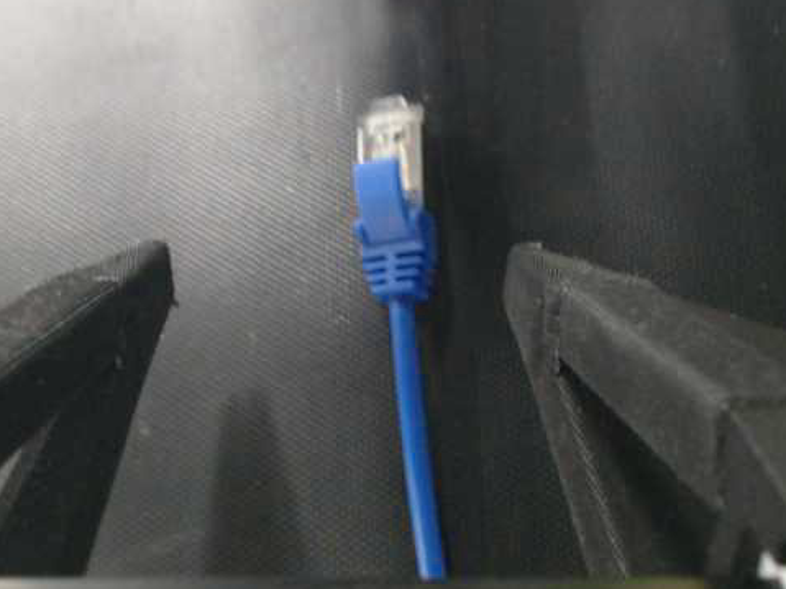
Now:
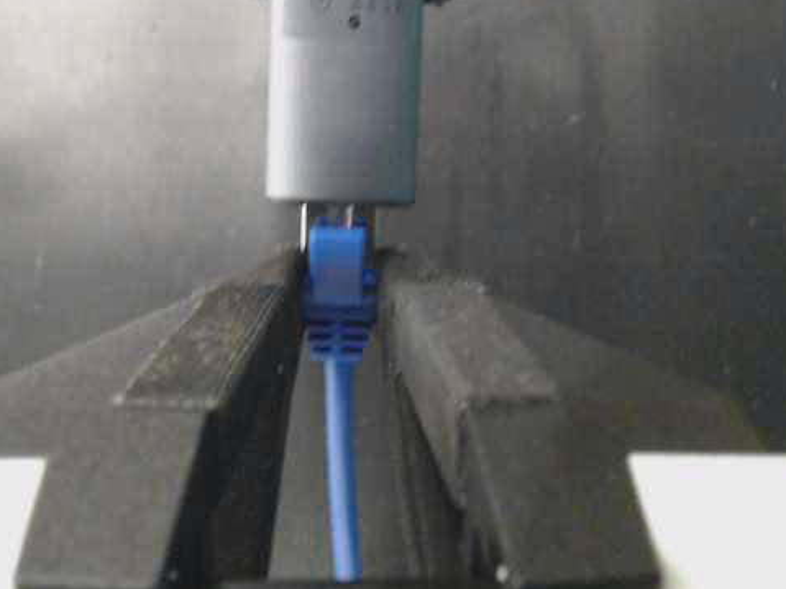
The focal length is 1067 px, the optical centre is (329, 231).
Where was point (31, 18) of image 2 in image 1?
out of view
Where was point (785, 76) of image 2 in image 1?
out of view
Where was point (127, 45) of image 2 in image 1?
out of view
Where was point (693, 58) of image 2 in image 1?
out of view
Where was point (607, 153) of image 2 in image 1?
out of view
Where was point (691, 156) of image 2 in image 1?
out of view
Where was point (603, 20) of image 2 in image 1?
out of view
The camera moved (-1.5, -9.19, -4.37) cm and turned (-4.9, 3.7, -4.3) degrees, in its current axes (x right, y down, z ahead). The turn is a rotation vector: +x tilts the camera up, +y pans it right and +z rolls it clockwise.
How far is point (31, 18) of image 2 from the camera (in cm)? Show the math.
In image 1: out of view, so can't triangulate
Estimated depth ≈ 27.0 cm
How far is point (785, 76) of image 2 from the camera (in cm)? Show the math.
In image 1: out of view, so can't triangulate
Estimated depth ≈ 24.8 cm
